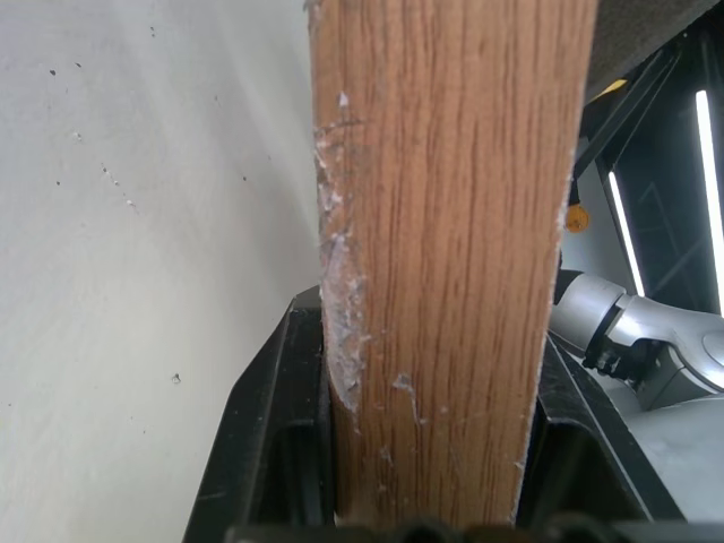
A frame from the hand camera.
Verify: the point at [127, 226] has smaller depth from the camera than the point at [43, 200]. Answer yes or no. -> No.
Distance of the point at [121, 222] from the lens? Tell me briefly. -> Relative to the camera, the point at [121, 222] sits at a depth of 17.1 centimeters.
40 centimeters: is the point at [154, 148] farther than that from the camera? Answer yes or no. -> No.
What is the Euclidean distance between the point at [127, 226] and the point at [121, 222]? Tell me briefly. -> The distance from the point at [127, 226] to the point at [121, 222] is 0.3 centimeters.
